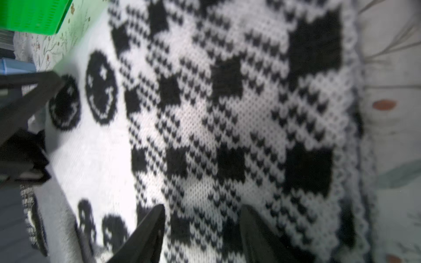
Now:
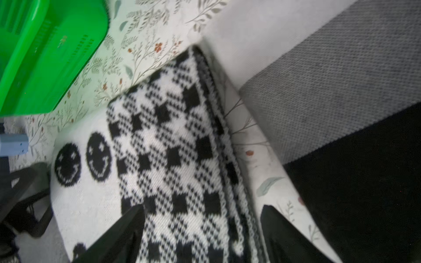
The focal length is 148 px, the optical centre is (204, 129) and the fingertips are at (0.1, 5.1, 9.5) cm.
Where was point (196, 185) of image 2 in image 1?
[271, 134]
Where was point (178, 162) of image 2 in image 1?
[236, 89]
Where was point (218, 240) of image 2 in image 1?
[308, 236]
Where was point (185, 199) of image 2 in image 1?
[244, 158]
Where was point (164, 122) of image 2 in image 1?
[214, 6]
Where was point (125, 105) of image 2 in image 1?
out of view
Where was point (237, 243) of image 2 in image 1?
[349, 250]
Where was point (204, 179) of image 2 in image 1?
[299, 120]
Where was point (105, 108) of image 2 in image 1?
[107, 4]
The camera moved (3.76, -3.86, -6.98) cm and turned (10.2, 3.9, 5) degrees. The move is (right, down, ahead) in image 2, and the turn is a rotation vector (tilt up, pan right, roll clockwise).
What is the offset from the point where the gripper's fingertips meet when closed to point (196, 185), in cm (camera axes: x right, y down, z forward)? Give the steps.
In image 1: (271, 134)
Lens distortion: small
Corrected for the turn = (271, 134) rotated by (-10.2, -3.9, -5) degrees = (262, 155)
Shift in x = 262 − 196 = 66 px
Pixels from centre = 262 − 204 = 58 px
Depth = (focal length × move right − pixels from centre × move ahead) ÷ shift = (148 × 3.76 − 58 × (-6.98)) ÷ 66 = (556.48 − (-404.84)) ÷ 66 = 961.32 ÷ 66 = 14.6 cm
Right of the camera ≈ -0.9 cm
Down from the camera ≈ 5.2 cm
From the fingertips = (right, down, depth) − fingertips = (-0.9, 5.2, 14.6) − (0.1, 5.1, 9.5) = (-1.0, 0.1, 5.1) cm
Between the fingers? no
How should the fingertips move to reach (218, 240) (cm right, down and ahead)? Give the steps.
In image 1: (308, 236)
Lens distortion: small
Corrected for the turn = (308, 236) rotated by (-10.2, -3.9, -5) degrees = (319, 264)
Shift in x = 319 − 218 = 101 px
Pixels from centre = 319 − 204 = 115 px
Depth = (focal length × move right − pixels from centre × move ahead) ÷ shift = (148 × 3.76 − 115 × (-6.98)) ÷ 101 = (556.48 − (-802.7)) ÷ 101 = 1359.18 ÷ 101 = 13.5 cm
Right of the camera ≈ 1.3 cm
Down from the camera ≈ 9.5 cm
From the fingertips = (right, down, depth) − fingertips = (1.3, 9.5, 13.5) − (0.1, 5.1, 9.5) = (1.2, 4.4, 4.0) cm
Between the fingers? no
